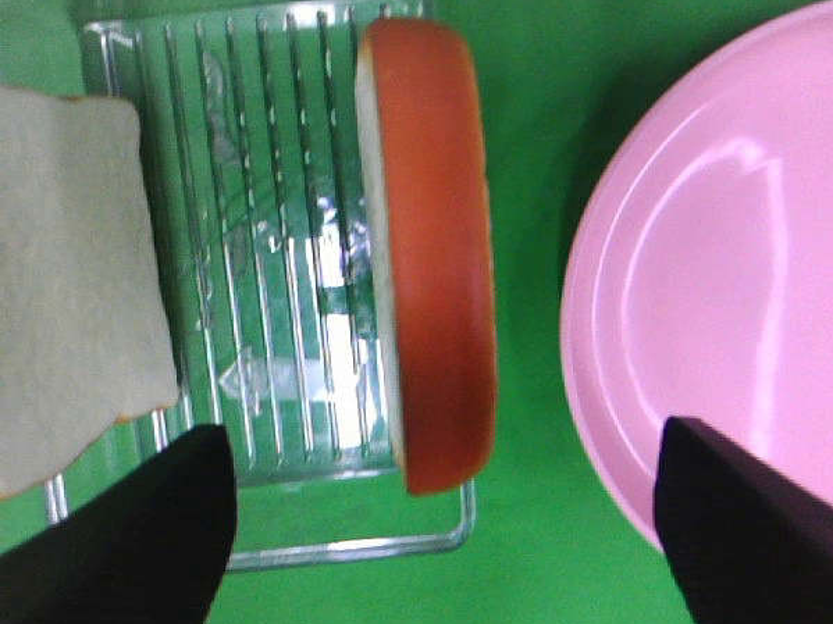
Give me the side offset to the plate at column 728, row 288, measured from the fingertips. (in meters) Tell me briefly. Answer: 0.106 meters to the right, more or less.
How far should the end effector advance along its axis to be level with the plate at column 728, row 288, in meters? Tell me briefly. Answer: Roughly 0.133 meters ahead of the tips.
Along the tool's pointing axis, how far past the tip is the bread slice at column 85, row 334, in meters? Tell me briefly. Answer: 0.085 meters or so.
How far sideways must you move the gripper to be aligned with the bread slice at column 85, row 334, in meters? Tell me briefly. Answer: 0.104 meters to the left.
